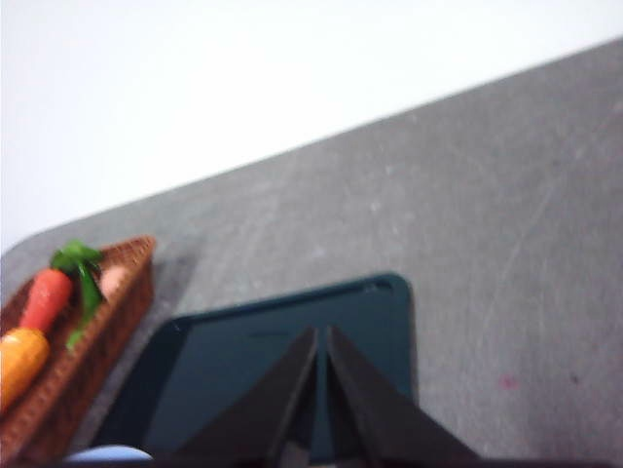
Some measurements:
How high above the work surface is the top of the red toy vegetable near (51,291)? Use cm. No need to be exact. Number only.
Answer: 7
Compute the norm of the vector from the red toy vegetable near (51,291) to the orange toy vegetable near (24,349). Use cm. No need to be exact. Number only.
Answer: 9
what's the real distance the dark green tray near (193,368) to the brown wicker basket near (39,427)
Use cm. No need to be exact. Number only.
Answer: 12
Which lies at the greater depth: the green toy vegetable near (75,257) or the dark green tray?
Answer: green toy vegetable
